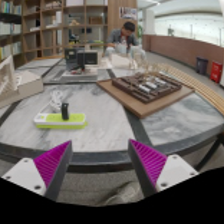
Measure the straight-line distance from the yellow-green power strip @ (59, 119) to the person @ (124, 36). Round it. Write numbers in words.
two hundred ten centimetres
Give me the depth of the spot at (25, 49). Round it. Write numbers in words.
two hundred thirty-two centimetres
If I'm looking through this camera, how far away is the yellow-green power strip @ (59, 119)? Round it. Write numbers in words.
forty-three centimetres
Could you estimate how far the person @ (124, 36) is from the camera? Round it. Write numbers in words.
one hundred ninety-six centimetres
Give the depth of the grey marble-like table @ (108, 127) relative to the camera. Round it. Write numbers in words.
forty-six centimetres
